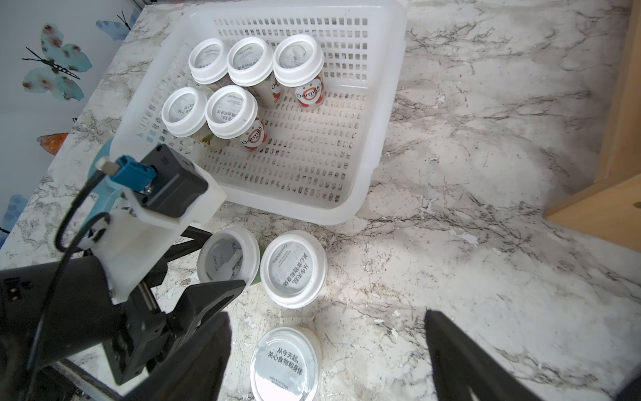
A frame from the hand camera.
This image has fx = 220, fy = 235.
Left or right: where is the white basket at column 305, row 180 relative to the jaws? Left
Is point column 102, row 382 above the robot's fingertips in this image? No
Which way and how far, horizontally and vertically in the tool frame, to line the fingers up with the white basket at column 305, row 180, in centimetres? 2.7 cm to the left, 3.9 cm down
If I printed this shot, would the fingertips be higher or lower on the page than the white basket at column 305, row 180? Lower
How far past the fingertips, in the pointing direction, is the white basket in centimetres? 25.0 cm
